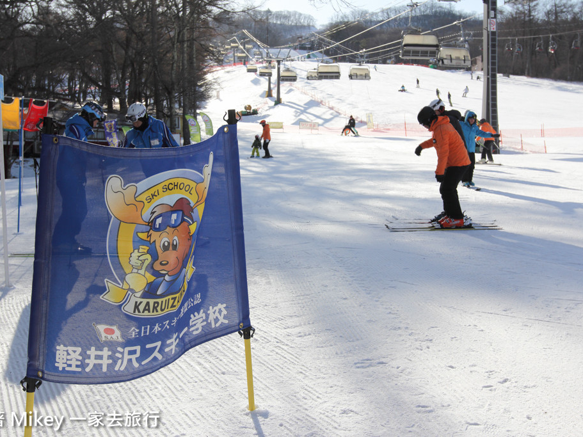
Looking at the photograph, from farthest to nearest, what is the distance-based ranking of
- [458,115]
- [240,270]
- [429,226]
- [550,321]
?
1. [458,115]
2. [429,226]
3. [550,321]
4. [240,270]

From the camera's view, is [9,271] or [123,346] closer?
[123,346]

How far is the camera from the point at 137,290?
2433 mm

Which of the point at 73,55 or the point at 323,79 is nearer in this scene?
the point at 73,55

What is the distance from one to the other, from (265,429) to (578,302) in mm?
3147

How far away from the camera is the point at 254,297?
4769mm

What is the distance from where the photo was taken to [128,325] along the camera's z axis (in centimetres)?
242

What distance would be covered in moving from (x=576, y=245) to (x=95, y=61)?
33.8 m

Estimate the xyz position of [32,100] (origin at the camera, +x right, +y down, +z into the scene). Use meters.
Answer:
(-4.39, -2.00, 8.68)

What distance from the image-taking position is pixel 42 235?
7.10 feet

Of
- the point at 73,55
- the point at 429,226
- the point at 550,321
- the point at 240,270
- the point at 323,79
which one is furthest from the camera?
the point at 323,79

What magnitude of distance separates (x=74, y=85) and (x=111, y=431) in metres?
41.5

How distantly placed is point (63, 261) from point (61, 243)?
8 cm

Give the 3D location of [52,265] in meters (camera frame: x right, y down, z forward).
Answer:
(-1.04, 0.20, 2.22)

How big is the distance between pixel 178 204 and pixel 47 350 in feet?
2.90

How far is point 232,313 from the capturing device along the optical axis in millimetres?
2851

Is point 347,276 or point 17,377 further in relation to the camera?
point 347,276

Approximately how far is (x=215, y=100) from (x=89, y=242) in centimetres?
7573

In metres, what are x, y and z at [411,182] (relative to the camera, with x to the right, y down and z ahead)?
(2.93, -0.89, 12.53)

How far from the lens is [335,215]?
8899 millimetres

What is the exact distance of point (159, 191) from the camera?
246cm

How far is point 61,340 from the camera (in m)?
2.28

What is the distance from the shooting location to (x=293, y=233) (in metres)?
7.60
